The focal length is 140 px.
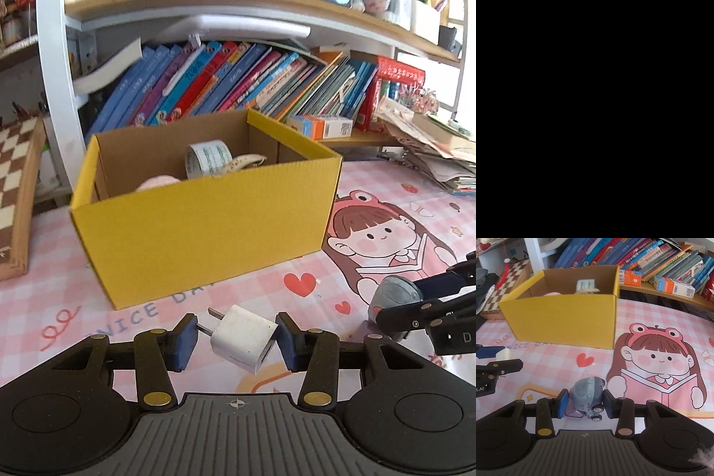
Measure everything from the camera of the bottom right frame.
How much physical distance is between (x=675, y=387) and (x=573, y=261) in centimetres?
50.6

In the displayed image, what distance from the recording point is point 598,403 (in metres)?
0.130

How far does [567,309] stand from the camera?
21.0 cm

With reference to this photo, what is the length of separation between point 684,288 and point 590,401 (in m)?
0.453

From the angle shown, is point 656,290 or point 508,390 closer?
point 508,390

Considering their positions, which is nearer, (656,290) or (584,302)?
(584,302)

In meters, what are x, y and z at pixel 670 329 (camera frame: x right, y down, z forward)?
(0.195, -0.071, 0.307)

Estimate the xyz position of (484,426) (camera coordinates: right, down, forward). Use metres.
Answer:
(-0.055, 0.035, 0.045)

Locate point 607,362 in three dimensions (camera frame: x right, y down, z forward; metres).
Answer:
(0.023, 0.010, 0.253)

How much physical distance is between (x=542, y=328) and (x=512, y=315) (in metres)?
0.076

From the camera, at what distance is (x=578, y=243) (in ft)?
1.172

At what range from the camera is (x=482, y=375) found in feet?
0.329

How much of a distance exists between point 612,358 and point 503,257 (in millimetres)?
885

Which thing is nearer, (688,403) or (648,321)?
(688,403)

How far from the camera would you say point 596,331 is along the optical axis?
241 millimetres

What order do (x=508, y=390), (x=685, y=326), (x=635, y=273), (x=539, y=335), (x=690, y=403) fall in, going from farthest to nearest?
(x=635, y=273) > (x=685, y=326) > (x=539, y=335) > (x=508, y=390) > (x=690, y=403)

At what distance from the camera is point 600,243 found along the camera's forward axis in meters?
0.343

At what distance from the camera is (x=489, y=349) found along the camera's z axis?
0.522 feet

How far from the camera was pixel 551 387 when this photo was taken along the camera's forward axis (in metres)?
0.224

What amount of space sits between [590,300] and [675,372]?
0.201m

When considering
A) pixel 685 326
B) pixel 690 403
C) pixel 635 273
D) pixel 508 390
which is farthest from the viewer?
pixel 635 273

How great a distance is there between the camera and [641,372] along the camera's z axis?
0.235 m

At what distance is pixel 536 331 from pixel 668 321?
33.1 centimetres
